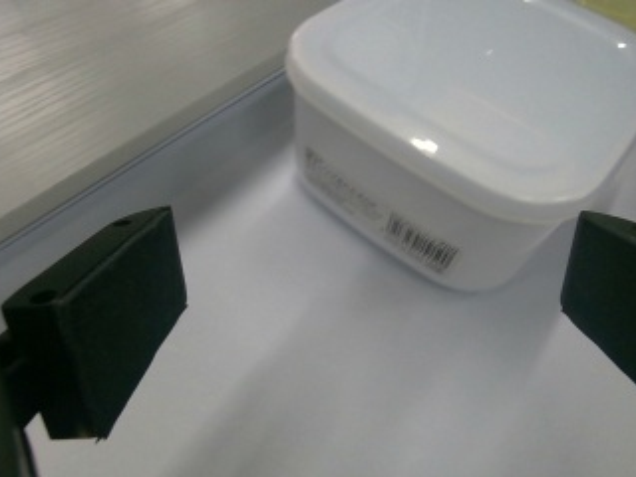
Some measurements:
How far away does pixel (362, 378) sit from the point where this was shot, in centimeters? approx. 14.6 cm
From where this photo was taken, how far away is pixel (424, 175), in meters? approx. 0.126 m
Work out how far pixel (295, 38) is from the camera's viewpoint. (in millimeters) approx. 145 mm
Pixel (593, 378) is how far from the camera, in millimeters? approx. 150 mm
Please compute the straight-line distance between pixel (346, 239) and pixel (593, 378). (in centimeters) approx. 10.5 cm
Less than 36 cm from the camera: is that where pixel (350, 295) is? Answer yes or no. yes
